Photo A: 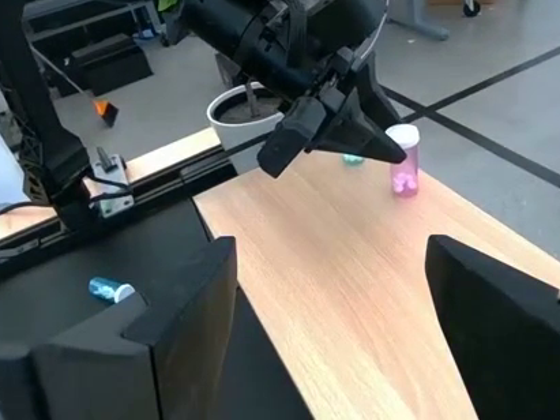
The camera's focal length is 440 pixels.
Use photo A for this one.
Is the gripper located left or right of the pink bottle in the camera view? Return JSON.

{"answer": "left"}

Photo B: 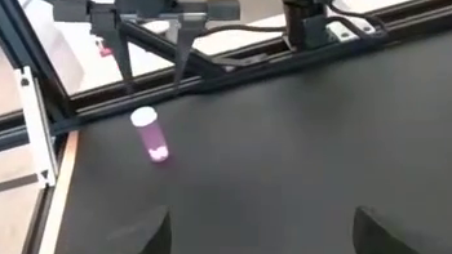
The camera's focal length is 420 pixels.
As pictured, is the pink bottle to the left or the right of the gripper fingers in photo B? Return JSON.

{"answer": "left"}

